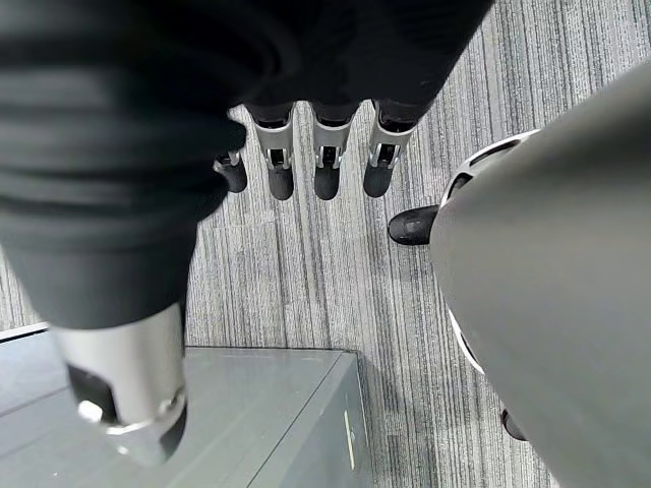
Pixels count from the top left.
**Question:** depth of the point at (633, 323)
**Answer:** It's about 7.2 cm away.

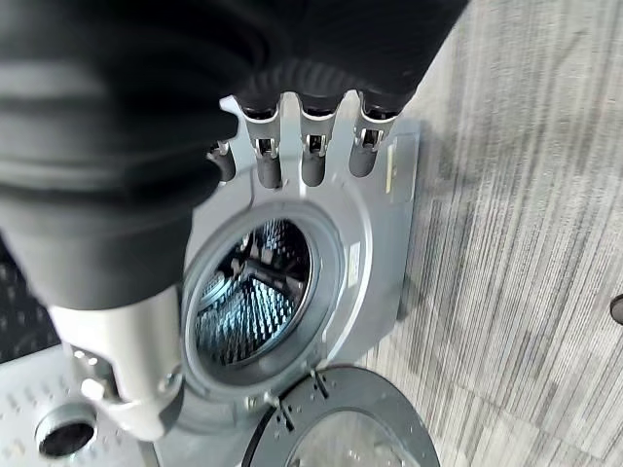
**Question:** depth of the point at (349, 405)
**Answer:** It's about 57.9 cm away.

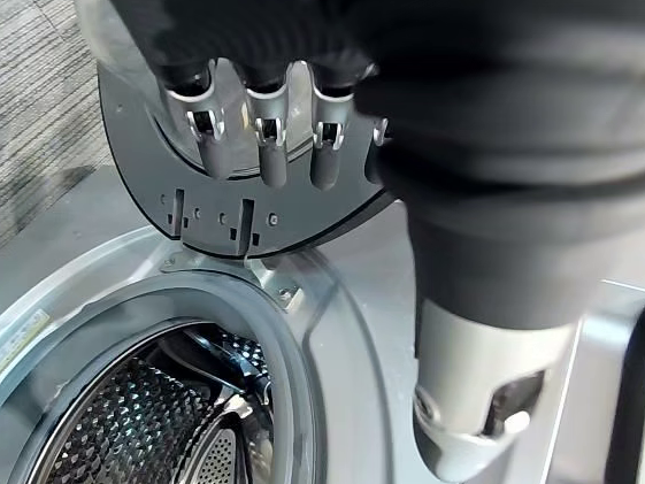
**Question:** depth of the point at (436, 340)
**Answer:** It's about 7.5 cm away.

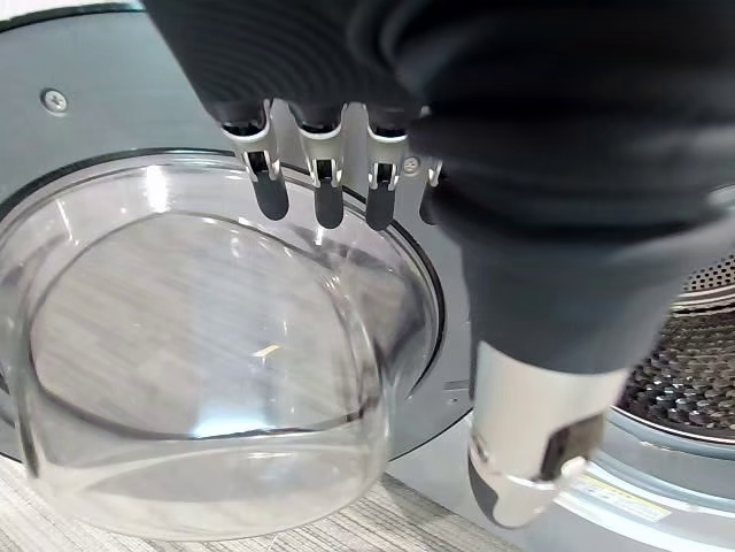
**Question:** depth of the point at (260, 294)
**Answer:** It's about 24.0 cm away.

